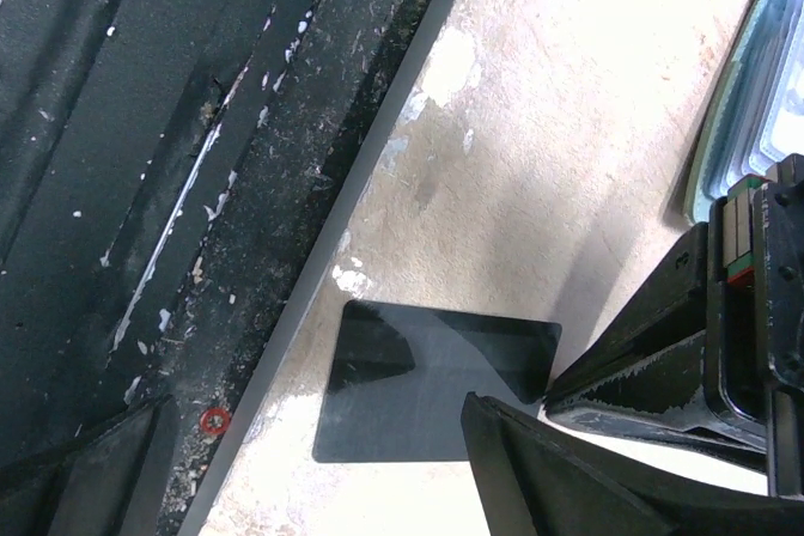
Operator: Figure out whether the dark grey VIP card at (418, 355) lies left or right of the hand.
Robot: right
